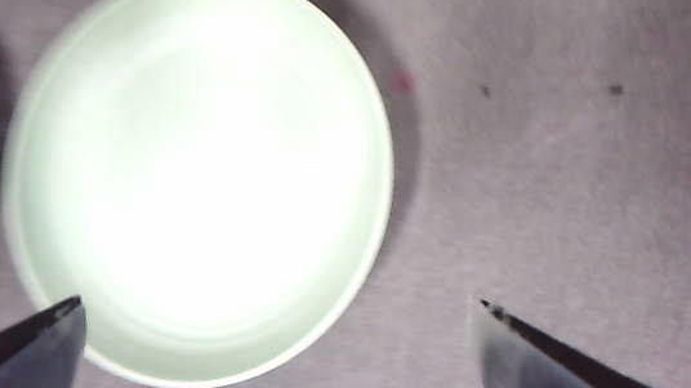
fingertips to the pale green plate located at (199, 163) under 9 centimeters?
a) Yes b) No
b)
